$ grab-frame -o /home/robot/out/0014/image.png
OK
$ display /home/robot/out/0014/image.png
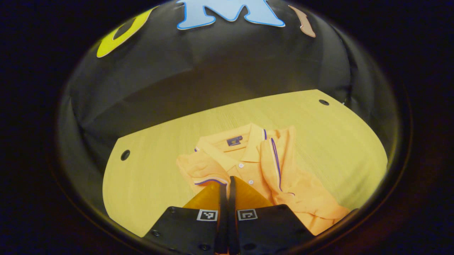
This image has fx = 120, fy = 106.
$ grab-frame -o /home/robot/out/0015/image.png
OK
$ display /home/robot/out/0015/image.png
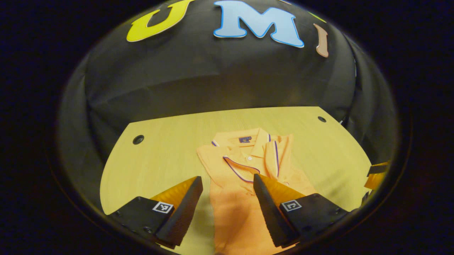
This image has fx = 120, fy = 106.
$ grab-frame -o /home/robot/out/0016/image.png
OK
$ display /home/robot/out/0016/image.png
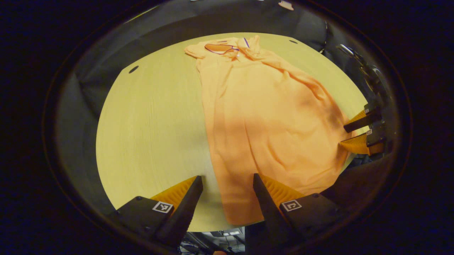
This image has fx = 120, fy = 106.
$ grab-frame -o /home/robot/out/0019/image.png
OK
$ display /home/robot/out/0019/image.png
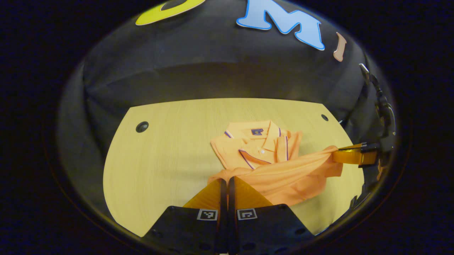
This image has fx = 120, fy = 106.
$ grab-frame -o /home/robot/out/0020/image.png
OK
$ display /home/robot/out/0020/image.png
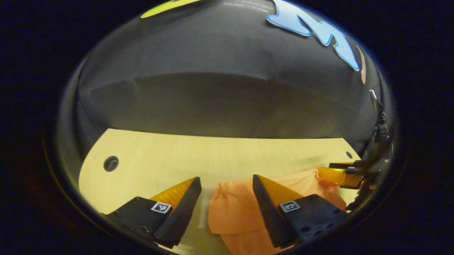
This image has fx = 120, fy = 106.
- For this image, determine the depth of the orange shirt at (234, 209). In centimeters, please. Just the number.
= 16
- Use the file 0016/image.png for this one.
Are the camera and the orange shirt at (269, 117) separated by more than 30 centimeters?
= No.
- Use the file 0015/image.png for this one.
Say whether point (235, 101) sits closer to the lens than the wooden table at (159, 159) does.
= No.
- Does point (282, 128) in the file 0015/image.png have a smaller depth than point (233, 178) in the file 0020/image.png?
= No.
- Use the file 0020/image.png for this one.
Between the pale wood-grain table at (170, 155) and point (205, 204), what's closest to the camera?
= point (205, 204)
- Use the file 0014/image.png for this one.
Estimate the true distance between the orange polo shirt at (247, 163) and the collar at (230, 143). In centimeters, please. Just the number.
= 8
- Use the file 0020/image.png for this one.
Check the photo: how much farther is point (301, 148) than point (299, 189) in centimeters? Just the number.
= 14
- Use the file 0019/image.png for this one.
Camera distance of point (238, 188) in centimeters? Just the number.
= 11
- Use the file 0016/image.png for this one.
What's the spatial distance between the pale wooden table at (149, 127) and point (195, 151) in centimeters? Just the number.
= 12
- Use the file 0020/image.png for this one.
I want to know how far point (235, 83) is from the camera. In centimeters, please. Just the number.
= 24
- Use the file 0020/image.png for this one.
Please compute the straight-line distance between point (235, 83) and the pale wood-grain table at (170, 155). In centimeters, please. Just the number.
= 25
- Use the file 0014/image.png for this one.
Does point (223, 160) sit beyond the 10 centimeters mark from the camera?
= Yes.
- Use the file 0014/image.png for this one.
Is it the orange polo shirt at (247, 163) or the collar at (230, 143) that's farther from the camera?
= collar
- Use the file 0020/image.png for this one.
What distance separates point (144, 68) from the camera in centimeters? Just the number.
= 18
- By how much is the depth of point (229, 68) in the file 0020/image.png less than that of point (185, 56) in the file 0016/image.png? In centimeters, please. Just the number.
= 8
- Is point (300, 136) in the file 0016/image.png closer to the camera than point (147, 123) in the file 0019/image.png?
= Yes.
